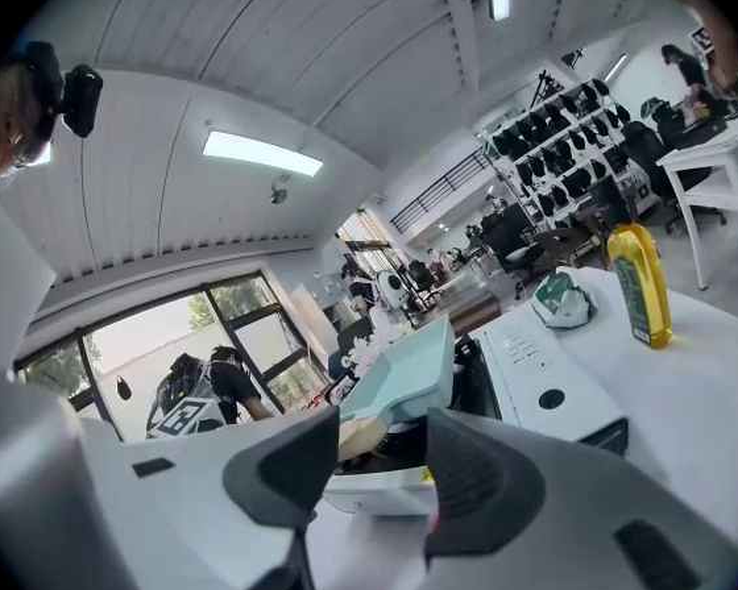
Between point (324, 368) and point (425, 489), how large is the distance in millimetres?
3174

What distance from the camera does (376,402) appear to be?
281mm

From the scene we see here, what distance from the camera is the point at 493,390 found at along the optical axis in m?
0.175

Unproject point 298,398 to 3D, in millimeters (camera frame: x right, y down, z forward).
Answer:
(-1052, 1494, 2625)

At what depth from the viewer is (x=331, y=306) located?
111.40 inches

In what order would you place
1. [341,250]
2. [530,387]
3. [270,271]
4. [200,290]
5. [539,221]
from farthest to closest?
[341,250]
[270,271]
[200,290]
[539,221]
[530,387]

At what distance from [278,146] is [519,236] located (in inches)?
113.80

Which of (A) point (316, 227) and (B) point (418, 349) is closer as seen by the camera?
(B) point (418, 349)

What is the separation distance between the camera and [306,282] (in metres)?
2.744

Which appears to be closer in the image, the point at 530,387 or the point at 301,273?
the point at 530,387

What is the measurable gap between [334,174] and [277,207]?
0.916 meters

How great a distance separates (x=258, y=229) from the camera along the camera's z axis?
2.740 meters

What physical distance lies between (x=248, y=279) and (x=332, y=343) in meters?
1.707

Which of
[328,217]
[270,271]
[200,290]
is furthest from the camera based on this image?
[328,217]

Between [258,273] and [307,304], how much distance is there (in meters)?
1.159

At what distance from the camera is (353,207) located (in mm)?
3378

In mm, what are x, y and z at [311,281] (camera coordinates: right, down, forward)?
(-820, -203, 2824)

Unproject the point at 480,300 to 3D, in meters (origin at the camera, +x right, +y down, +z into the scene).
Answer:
(1.545, 0.063, 2.540)

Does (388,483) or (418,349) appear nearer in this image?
(388,483)

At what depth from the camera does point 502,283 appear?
8.839 ft

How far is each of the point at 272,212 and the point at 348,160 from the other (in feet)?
4.194

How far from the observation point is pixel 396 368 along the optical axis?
1.163 feet

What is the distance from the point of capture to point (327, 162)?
2.366 meters
